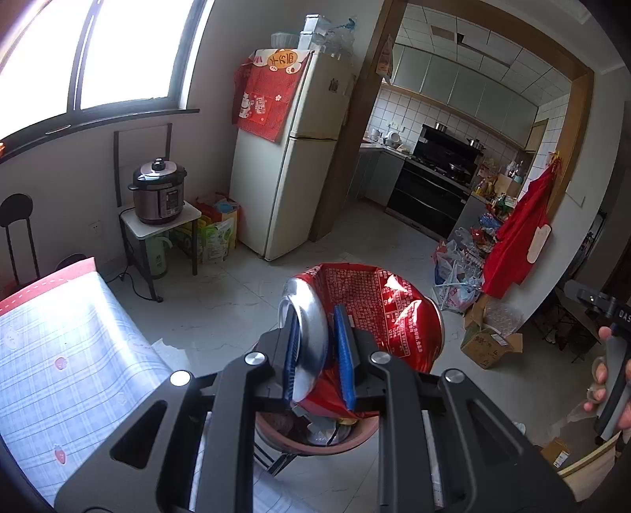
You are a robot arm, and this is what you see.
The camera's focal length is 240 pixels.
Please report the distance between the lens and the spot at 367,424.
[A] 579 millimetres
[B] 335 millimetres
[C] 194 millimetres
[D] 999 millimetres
B
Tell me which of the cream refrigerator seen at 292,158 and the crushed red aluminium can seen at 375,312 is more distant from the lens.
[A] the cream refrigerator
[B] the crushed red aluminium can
A
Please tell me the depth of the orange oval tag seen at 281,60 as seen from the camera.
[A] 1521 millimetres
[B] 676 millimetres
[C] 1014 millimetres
C
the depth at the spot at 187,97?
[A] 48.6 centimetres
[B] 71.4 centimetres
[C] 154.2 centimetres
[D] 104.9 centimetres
D
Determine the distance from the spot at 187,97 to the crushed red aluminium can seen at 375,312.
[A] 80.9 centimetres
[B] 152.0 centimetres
B
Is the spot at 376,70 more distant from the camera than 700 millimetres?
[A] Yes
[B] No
A
